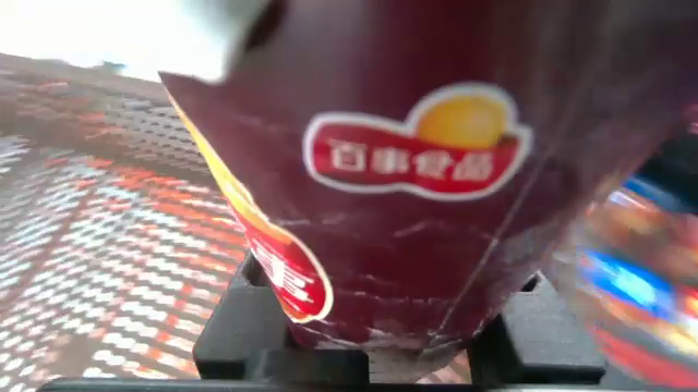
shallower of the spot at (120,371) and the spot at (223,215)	spot at (120,371)
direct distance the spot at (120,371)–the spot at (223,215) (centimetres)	11.8
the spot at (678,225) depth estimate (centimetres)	45.8
